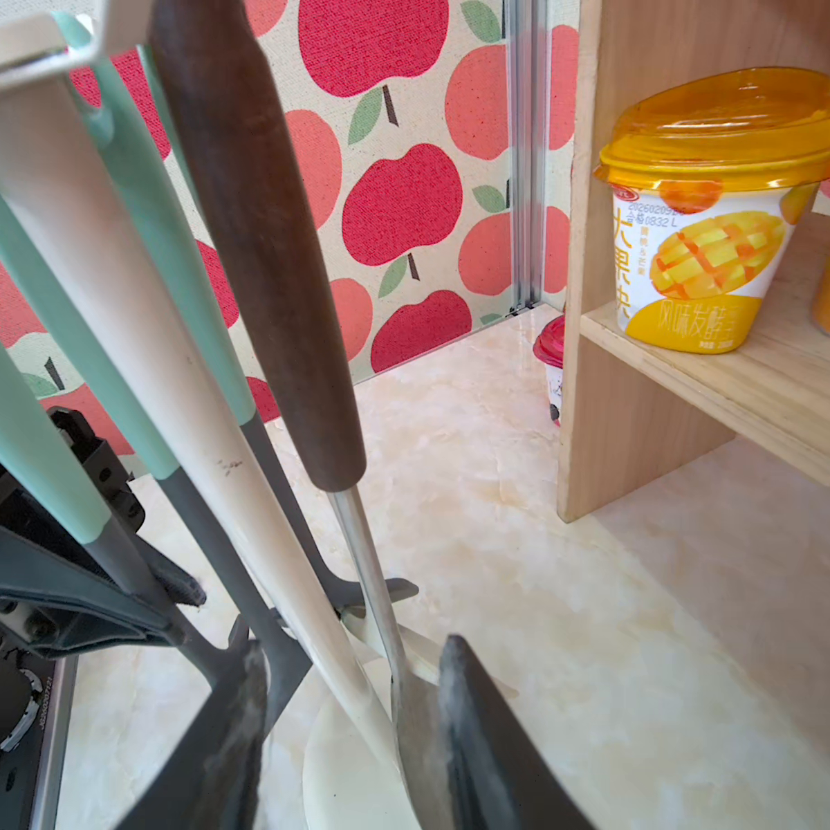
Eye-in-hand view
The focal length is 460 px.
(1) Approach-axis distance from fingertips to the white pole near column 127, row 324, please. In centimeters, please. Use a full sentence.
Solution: To be level with the white pole near column 127, row 324, the gripper must still advance 3.4 centimeters.
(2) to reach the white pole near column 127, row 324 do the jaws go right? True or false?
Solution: false
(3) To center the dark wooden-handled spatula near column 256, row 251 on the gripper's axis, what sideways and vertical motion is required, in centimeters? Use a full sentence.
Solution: To center the dark wooden-handled spatula near column 256, row 251 on the tool axis, the gripper moves 1.9 centimeters left and 7.1 centimeters up.
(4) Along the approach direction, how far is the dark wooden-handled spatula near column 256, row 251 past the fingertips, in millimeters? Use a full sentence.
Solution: The axial distance from the jaws to the dark wooden-handled spatula near column 256, row 251 is 31 millimeters.
